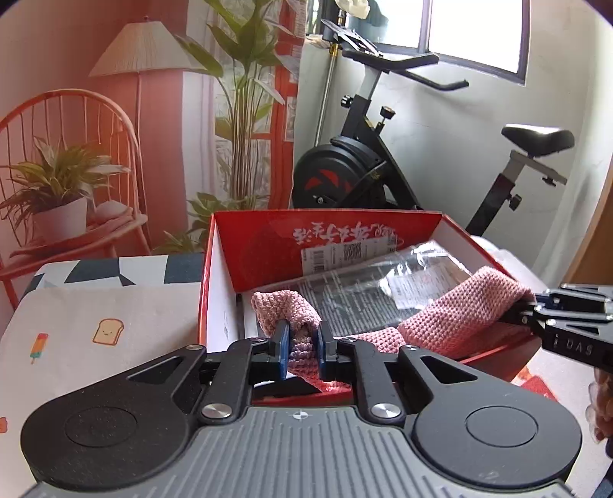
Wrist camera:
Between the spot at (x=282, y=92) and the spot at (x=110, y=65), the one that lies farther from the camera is the spot at (x=282, y=92).
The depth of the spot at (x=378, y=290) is 12.0 in.
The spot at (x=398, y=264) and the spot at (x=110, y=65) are 26.2 in apart.
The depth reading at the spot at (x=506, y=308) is 7.1 in.
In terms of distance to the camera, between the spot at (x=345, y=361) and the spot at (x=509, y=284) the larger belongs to the spot at (x=509, y=284).
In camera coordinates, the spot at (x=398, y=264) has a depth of 12.8 in.
